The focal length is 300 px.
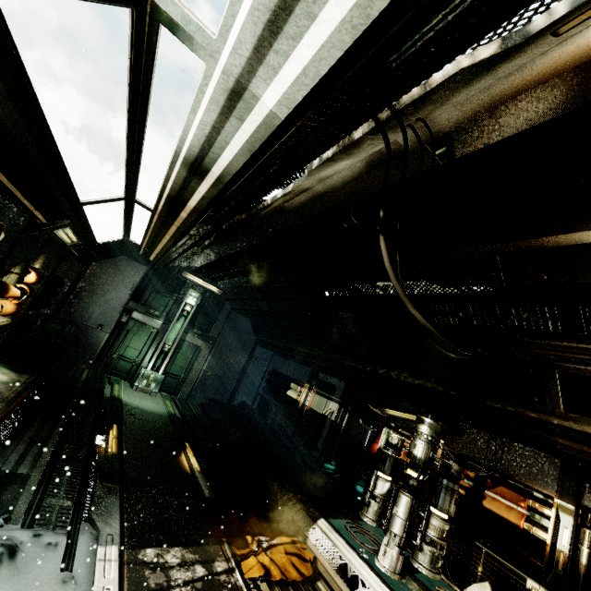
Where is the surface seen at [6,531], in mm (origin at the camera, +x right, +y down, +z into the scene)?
(-2924, 2383, 2984)

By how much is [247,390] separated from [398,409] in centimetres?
805

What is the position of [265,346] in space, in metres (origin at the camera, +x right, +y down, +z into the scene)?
(-1.27, 2.17, 12.53)

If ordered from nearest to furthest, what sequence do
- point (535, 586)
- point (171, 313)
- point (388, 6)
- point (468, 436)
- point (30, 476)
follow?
point (388, 6), point (30, 476), point (535, 586), point (468, 436), point (171, 313)

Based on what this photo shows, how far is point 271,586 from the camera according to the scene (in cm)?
394

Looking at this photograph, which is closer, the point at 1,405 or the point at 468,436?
the point at 1,405

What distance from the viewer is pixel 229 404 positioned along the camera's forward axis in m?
12.6

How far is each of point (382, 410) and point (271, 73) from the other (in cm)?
705

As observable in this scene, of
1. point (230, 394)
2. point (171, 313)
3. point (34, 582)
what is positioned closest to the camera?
point (34, 582)

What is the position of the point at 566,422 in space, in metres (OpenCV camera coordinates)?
(3.65, 1.71, 3.98)

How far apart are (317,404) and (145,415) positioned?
16.9 feet

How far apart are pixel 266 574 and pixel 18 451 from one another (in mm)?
3995

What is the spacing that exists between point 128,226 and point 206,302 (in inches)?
240

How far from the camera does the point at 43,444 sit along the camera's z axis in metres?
4.80

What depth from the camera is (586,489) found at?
14.4 ft

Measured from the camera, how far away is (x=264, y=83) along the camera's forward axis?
5.74 feet

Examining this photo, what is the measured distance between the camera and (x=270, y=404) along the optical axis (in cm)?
1220

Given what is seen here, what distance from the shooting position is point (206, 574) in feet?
11.9

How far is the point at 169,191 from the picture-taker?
378 centimetres

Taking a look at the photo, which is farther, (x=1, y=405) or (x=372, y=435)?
(x=372, y=435)

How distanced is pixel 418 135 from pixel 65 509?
564 centimetres

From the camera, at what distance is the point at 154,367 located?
1084 cm

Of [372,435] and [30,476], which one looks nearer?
[30,476]
